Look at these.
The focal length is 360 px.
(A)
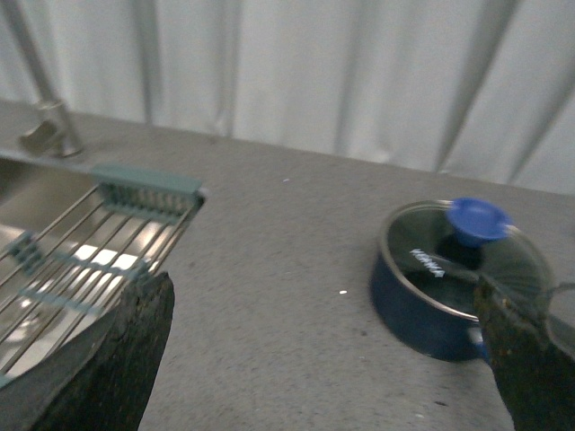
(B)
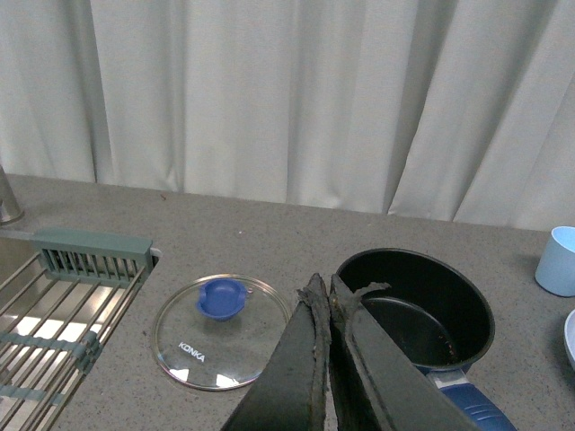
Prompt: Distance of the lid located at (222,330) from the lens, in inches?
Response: The camera is separated from the lid located at (222,330) by 17.4 inches.

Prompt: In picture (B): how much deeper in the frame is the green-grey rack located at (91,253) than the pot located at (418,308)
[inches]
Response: Along the optical axis, the green-grey rack located at (91,253) is offset behind the pot located at (418,308) by 3.9 inches.

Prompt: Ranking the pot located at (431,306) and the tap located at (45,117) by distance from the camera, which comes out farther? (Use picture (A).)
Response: Of the pot located at (431,306) and the tap located at (45,117), the one farther from the camera is the tap.

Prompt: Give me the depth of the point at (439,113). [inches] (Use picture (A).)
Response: The depth of the point at (439,113) is 23.0 inches.

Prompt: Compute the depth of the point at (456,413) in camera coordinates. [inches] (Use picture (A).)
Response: Along the camera's viewing axis, the point at (456,413) is 12.9 inches out.

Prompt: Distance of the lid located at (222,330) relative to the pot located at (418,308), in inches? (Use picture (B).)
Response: Going straight from the pot located at (418,308) to the lid located at (222,330) covers 10.2 inches.

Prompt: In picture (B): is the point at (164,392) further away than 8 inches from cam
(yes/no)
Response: Yes.

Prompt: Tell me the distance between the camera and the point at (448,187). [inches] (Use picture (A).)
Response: The distance from the camera to the point at (448,187) is 24.7 inches.

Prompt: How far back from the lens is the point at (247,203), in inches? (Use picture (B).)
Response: From the look of it, the point at (247,203) is 27.7 inches from the camera.

